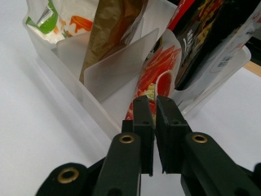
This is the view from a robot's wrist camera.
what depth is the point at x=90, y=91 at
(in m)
Roughly 0.189 m
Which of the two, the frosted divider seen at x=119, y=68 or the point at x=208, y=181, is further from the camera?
The frosted divider seen at x=119, y=68
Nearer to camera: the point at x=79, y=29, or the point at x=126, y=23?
The point at x=126, y=23
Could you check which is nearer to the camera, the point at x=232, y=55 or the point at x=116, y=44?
The point at x=232, y=55
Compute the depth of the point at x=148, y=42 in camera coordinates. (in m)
Roughly 0.223 m
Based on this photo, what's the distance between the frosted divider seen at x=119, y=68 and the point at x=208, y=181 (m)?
Roughly 0.167 m
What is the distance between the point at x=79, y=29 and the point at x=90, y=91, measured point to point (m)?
Roughly 0.082 m
